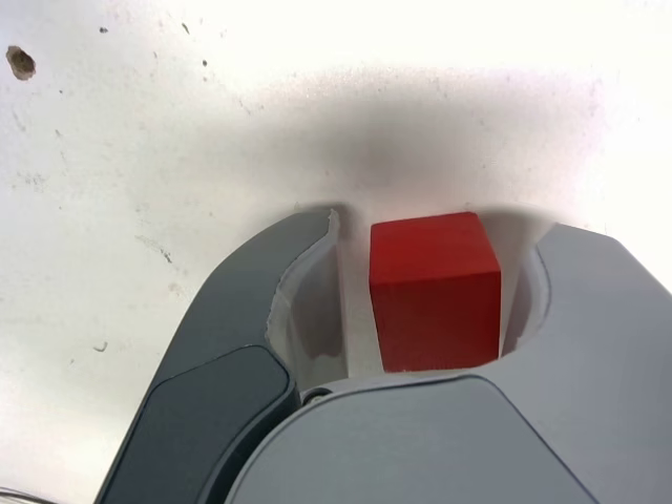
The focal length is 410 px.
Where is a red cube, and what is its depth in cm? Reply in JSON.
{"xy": [435, 275], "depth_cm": 12.0}
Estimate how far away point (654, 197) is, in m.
0.144
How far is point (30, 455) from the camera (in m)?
0.271
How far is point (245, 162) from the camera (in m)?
0.150
